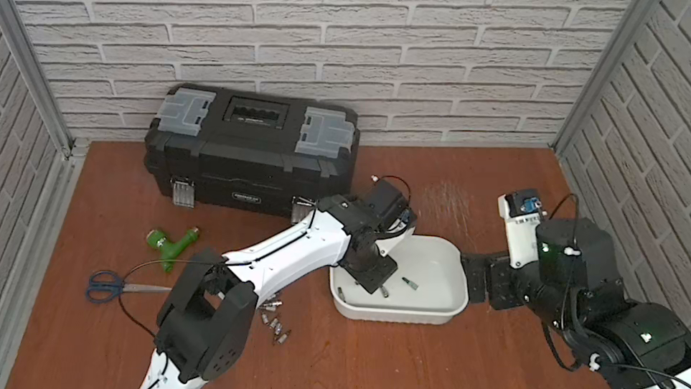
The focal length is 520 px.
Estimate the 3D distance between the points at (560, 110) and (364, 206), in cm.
69.0
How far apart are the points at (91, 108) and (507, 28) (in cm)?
90.7
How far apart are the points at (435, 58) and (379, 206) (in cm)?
47.1
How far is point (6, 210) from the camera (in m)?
1.021
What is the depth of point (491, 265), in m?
0.631
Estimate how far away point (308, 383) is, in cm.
87.6
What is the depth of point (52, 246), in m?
1.056
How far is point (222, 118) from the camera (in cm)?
102.6
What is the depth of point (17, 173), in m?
1.071
